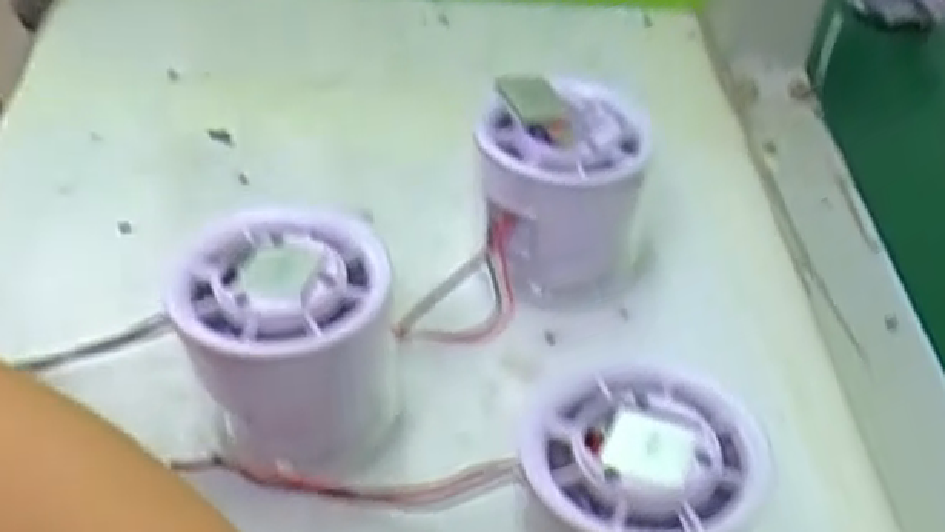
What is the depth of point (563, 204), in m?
0.34
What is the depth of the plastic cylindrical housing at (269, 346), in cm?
30.8
